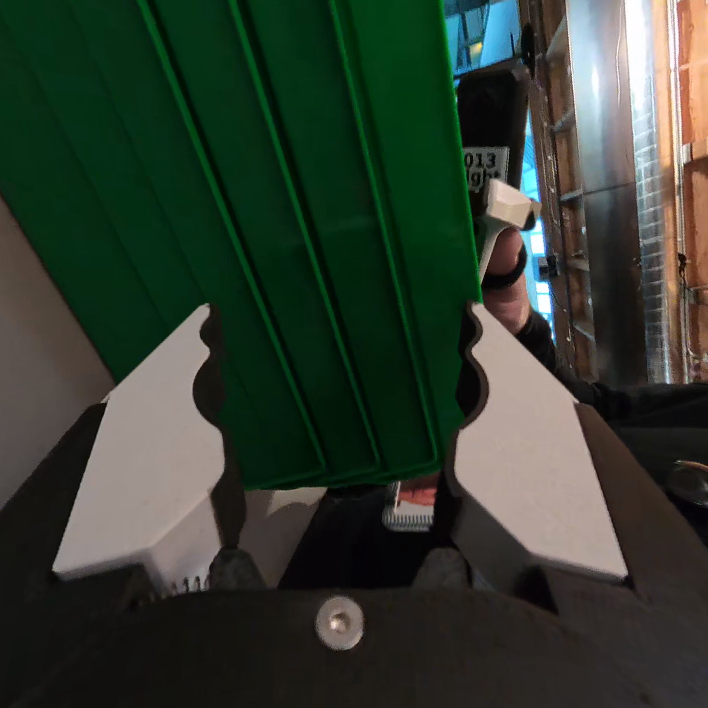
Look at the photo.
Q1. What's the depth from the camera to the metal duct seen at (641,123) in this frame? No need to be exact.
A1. Roughly 3324 mm

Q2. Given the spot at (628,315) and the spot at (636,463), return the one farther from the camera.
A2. The spot at (628,315)

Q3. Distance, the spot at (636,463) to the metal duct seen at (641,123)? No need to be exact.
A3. Roughly 4409 mm

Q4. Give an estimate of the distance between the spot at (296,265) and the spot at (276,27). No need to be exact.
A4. Roughly 73 mm

